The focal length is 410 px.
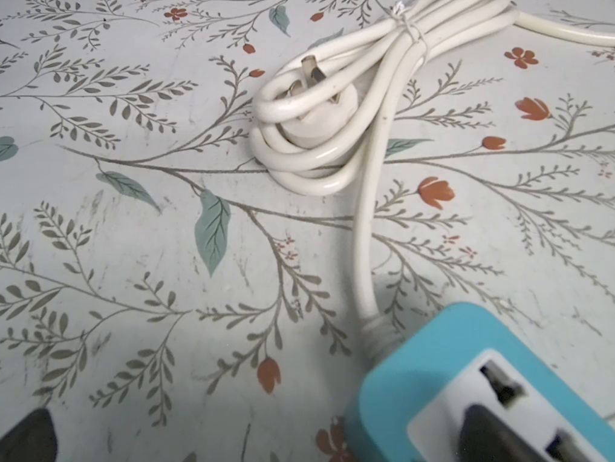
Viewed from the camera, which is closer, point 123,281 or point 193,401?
point 193,401

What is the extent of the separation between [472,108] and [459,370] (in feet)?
0.460

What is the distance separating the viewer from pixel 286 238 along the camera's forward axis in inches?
6.78

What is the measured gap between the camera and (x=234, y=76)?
0.225m

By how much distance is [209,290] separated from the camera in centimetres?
15.9

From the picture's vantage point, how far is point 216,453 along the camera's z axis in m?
0.131

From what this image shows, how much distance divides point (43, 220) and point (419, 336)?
0.163 meters

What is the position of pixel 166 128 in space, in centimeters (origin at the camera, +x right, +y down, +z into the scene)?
(-7.5, -5.1, 20.4)

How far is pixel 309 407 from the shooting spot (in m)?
0.140

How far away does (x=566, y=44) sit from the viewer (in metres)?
0.242

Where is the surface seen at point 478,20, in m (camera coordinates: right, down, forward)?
(0.086, -0.101, 0.214)

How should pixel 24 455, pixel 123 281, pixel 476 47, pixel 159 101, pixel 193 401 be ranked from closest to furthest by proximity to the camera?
pixel 24 455, pixel 193 401, pixel 123 281, pixel 159 101, pixel 476 47

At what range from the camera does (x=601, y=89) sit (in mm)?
223

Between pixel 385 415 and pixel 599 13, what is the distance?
26.9 cm

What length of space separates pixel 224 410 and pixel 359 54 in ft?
0.529

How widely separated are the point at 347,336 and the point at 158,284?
0.075 metres

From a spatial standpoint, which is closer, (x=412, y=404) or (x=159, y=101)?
(x=412, y=404)

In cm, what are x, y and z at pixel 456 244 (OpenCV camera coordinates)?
(5.8, 0.4, 17.3)

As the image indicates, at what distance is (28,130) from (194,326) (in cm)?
14.7

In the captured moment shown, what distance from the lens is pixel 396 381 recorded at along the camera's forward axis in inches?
4.62

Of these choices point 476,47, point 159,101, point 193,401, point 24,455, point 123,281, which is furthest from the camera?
point 476,47

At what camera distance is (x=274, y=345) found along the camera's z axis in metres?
0.149

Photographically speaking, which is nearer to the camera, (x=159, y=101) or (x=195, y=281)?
(x=195, y=281)
